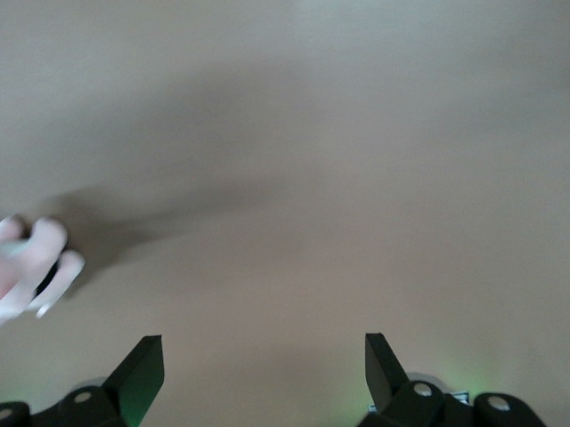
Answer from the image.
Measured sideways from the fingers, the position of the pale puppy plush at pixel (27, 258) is 11.8 inches left.
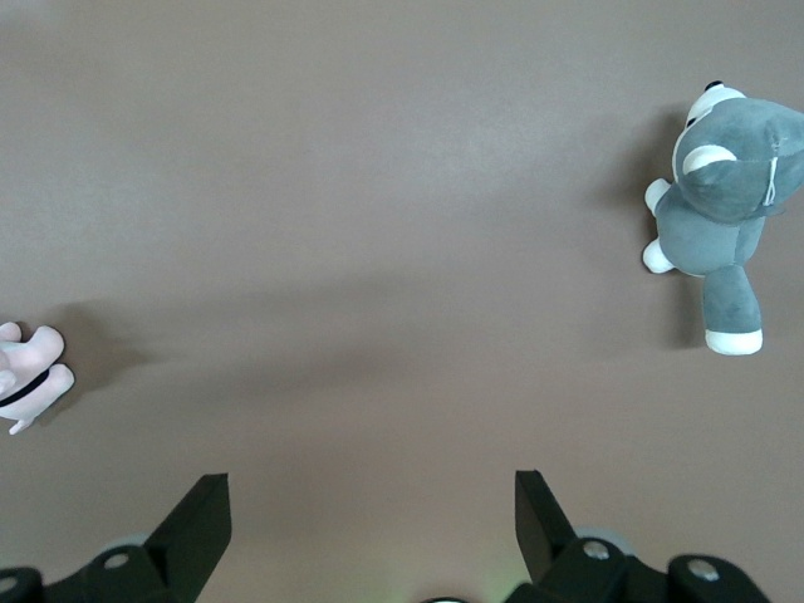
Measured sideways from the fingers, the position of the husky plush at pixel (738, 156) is 12.2 inches right.
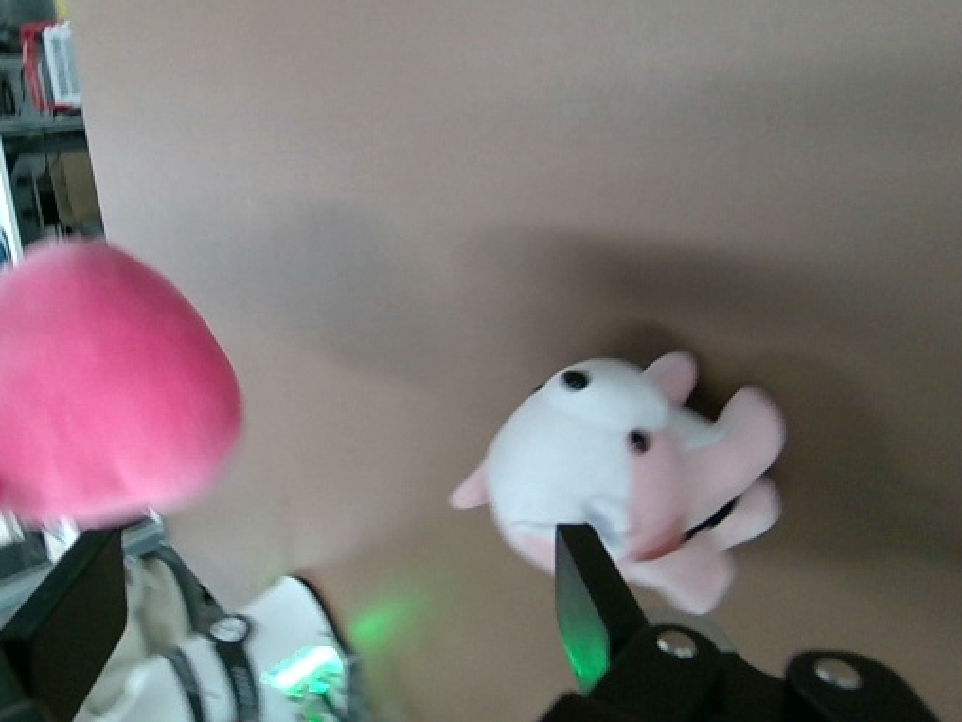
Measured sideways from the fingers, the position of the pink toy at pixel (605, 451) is 4.5 inches right.
